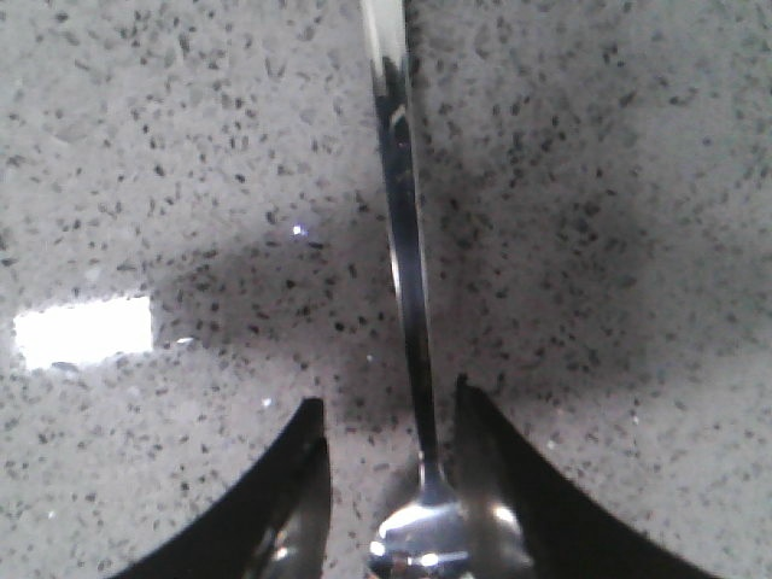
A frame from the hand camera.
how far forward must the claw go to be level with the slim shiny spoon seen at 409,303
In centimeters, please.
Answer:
2.5
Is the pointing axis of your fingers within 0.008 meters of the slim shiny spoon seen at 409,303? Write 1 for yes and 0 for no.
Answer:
0
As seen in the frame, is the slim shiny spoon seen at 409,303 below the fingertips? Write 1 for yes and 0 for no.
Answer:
0
